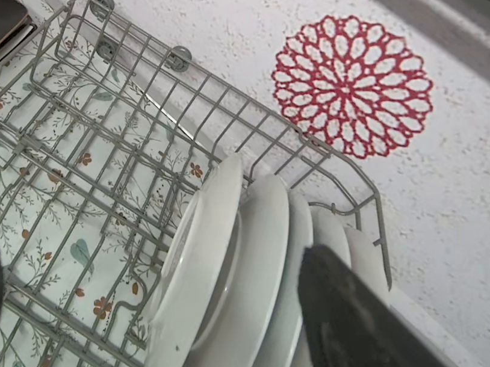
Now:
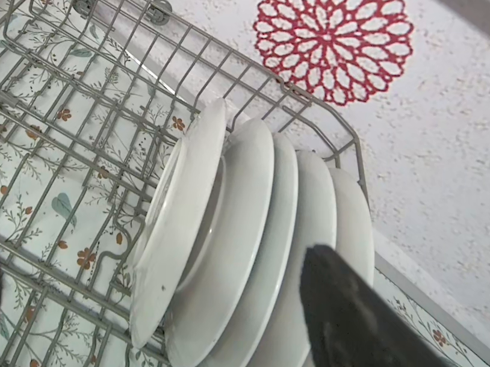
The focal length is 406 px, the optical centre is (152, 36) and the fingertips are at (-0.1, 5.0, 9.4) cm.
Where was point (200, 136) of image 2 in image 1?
[219, 180]
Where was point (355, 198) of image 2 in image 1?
[372, 262]
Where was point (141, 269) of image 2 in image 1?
[157, 323]
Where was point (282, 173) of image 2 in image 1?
[296, 227]
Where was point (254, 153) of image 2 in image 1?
[269, 206]
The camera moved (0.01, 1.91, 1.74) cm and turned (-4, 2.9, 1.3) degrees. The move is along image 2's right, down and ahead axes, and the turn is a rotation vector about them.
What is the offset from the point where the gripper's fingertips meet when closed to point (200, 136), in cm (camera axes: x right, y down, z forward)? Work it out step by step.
Same point in image 1: (219, 180)
Lens distortion: small, but non-square pixels can throw off triangulation
Depth by eye ≈ 29.4 cm
Right of the camera ≈ 3.5 cm
Down from the camera ≈ 6.8 cm
Offset = (right, down, depth) - fingertips = (3.5, 6.8, 29.4) - (-0.1, 5.0, 9.4) = (3.6, 1.8, 20.0) cm
If I closed now, would that point be between the fingertips? no
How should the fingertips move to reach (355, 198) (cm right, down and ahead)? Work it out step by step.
Same point in image 1: (372, 262)
Lens distortion: small, but non-square pixels can throw off triangulation
Depth by eye ≈ 29.0 cm
Right of the camera ≈ 14.6 cm
Down from the camera ≈ 10.9 cm
Offset = (right, down, depth) - fingertips = (14.6, 10.9, 29.0) - (-0.1, 5.0, 9.4) = (14.7, 5.9, 19.6) cm
If I closed now, would that point be between the fingertips? no
